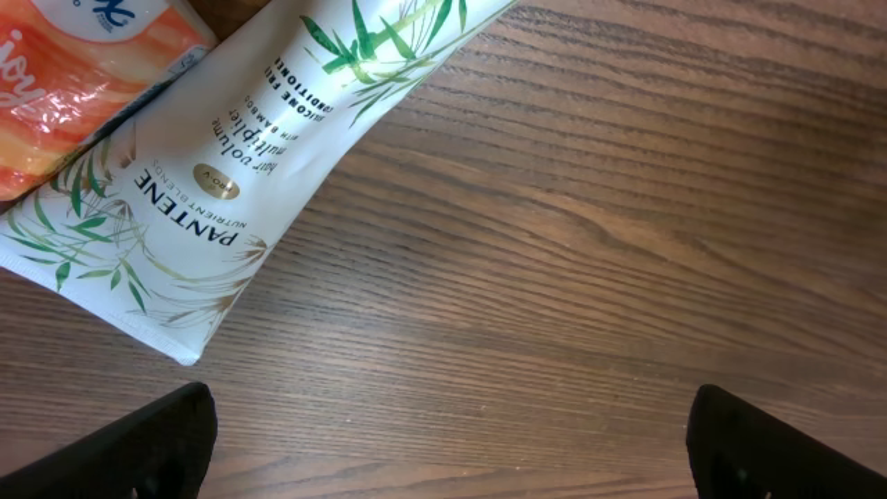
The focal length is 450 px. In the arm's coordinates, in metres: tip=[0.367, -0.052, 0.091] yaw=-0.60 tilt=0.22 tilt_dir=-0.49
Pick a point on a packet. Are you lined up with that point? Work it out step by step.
Packet: pixel (93, 53)
Where the gripper would land: (389, 231)
Error right in the image ≈ -0.077 m
Error up in the image ≈ 0.068 m
Image right, in the arm's axes = (cos(yaw), sin(yaw)) = (cos(-0.60), sin(-0.60)) = (0.825, -0.565)
Image up, in the arm's axes = (-sin(yaw), cos(yaw)) = (0.565, 0.825)
Move = error right × image right + error up × image up = -0.077 × (0.825, -0.565) + 0.068 × (0.565, 0.825) = (-0.025, 0.100) m
Target = tip + move = (0.367, -0.052) + (-0.025, 0.100) = (0.342, 0.048) m
Length of the move = √((-0.025)² + 0.100²) = 0.103 m
Lined up (within 0.02 m)? 0.103 ≥ 0.02, so no
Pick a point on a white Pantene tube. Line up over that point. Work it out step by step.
White Pantene tube: pixel (146, 234)
Where the gripper would land: (389, 231)
Error right in the image ≈ -0.075 m
Error up in the image ≈ 0.019 m
Image right, in the arm's axes = (cos(yaw), sin(yaw)) = (cos(-0.60), sin(-0.60)) = (0.825, -0.565)
Image up, in the arm's axes = (-sin(yaw), cos(yaw)) = (0.565, 0.825)
Move = error right × image right + error up × image up = -0.075 × (0.825, -0.565) + 0.019 × (0.565, 0.825) = (-0.051, 0.058) m
Target = tip + move = (0.367, -0.052) + (-0.051, 0.058) = (0.316, 0.006) m
Length of the move = √((-0.051)² + 0.058²) = 0.077 m
Already lined up (within 0.02 m)? 0.077 ≥ 0.02, so no
